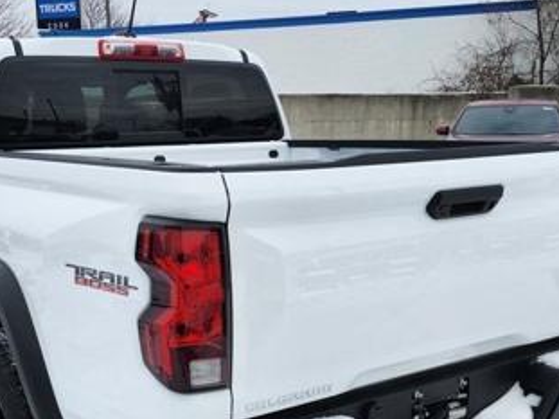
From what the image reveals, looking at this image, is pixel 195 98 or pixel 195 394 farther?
pixel 195 98

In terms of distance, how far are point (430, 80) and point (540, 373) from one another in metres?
27.0

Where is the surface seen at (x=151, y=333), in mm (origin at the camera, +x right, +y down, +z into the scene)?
(-325, 315, 2049)

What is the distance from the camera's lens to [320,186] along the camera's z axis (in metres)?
2.19

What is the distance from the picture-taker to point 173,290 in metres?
2.02

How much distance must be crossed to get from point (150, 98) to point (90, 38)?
399 millimetres

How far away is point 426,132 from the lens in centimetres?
2055

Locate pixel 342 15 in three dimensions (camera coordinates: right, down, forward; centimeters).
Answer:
(220, -687, 3005)

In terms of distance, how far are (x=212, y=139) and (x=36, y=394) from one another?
2112 millimetres

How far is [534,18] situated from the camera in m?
27.6

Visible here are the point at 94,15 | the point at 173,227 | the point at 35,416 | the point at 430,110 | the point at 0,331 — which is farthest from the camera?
the point at 94,15

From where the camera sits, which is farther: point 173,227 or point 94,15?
point 94,15

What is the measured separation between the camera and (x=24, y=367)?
252cm

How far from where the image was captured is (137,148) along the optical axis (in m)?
3.91

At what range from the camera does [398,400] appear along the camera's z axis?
2.45m

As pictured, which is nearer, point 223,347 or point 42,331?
point 223,347

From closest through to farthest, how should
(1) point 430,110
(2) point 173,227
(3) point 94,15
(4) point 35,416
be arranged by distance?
(2) point 173,227 → (4) point 35,416 → (1) point 430,110 → (3) point 94,15

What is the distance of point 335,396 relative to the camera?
232 centimetres

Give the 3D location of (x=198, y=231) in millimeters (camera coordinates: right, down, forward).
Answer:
(-201, 54, 2023)

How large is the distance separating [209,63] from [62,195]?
6.45ft

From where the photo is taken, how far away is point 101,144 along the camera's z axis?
3.85 m

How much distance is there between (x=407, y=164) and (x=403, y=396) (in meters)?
0.69

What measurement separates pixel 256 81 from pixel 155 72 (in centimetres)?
71
